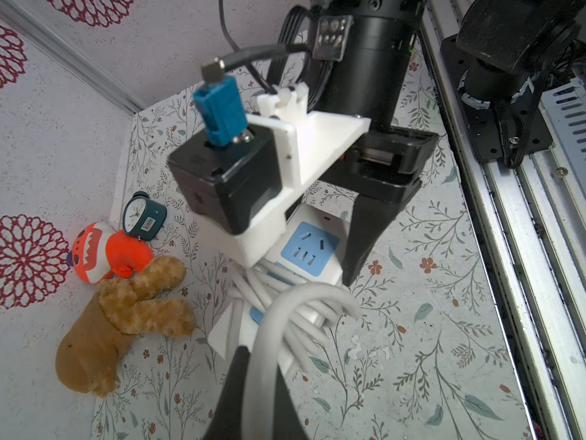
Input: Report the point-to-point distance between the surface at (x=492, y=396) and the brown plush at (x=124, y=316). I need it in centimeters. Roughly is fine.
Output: 52 cm
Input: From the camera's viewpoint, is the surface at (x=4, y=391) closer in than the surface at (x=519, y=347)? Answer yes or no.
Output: No
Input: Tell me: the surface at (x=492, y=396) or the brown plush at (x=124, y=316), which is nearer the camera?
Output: The surface at (x=492, y=396)
